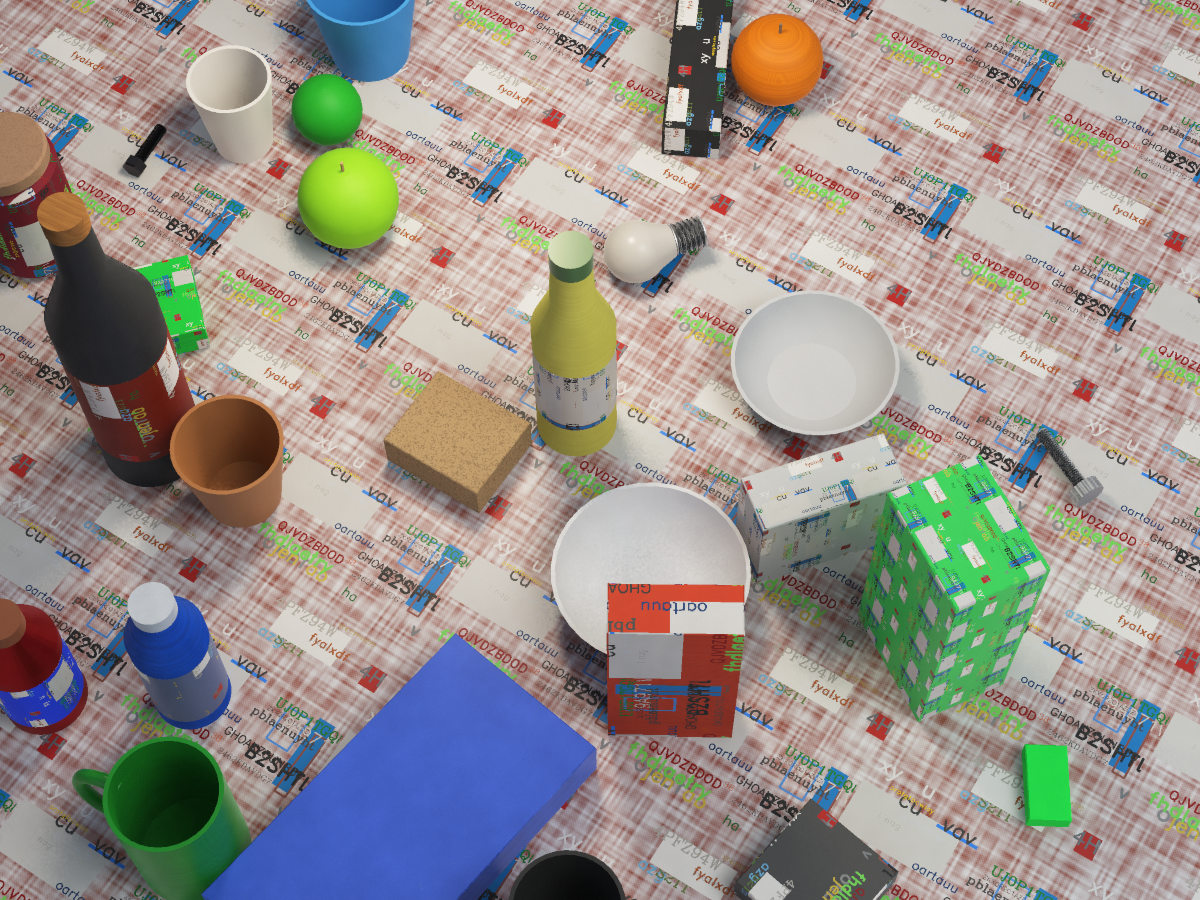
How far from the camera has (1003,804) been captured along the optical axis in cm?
145.6

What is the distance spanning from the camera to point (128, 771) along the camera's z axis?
1.371 meters

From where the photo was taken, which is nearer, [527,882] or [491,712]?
[527,882]

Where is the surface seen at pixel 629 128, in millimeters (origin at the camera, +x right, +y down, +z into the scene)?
(24, -262, 1731)

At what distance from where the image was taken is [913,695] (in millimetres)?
1469

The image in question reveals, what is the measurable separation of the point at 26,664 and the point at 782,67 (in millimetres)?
742

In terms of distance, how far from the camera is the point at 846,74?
175.5 cm

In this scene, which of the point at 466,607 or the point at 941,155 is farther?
the point at 941,155

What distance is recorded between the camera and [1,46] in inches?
69.95

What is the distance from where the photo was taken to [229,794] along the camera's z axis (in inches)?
53.86

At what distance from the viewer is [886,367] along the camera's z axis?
159.4 centimetres

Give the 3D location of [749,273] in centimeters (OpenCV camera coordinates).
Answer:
(11.7, -13.8, 166.3)

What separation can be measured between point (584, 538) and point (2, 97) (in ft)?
2.087

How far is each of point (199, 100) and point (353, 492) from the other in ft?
1.152

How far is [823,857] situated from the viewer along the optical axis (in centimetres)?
141.1

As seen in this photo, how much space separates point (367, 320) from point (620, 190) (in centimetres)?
23.1

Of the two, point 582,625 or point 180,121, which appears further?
point 180,121

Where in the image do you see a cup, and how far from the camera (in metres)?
[234, 101], 1.719 metres

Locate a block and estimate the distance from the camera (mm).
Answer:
(1046, 785), 1446 mm
